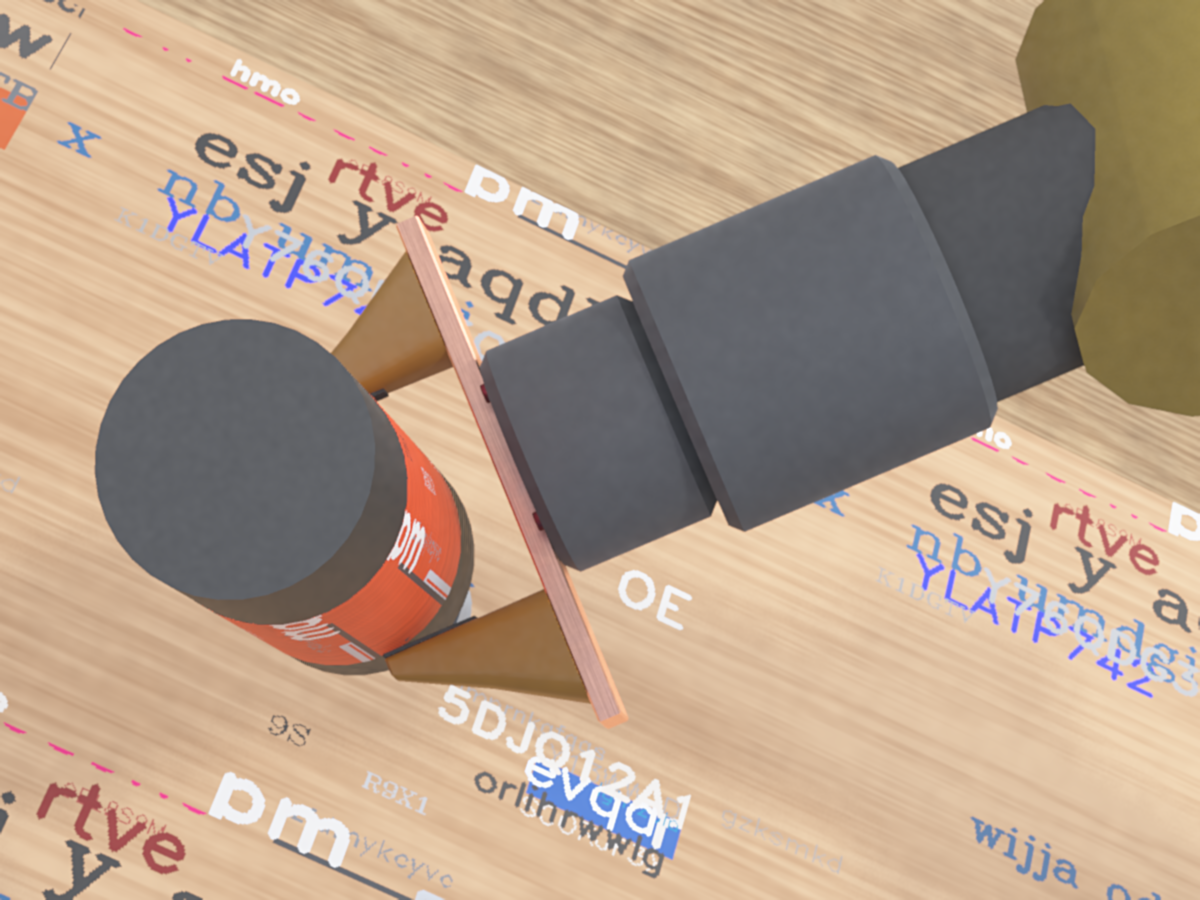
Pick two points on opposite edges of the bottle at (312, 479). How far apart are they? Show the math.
True size ≈ 5.9 cm
Edge pixels: (188, 596), (386, 412)
Size in pixels = sqrt((386 - 188)^2 + (596 - 412)^2) = 270 px
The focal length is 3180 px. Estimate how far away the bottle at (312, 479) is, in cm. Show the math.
Depth = focal length * true size / size in pixels = 3180 * 5.9 / 270 = 69.5 cm
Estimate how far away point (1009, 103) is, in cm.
277.9
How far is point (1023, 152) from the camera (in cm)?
75.1
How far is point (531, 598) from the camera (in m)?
0.762
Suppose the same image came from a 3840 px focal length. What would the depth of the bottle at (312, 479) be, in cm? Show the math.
Depth = focal length * true size / size in pixels = 3840 * 5.9 / 270 = 83.9 cm
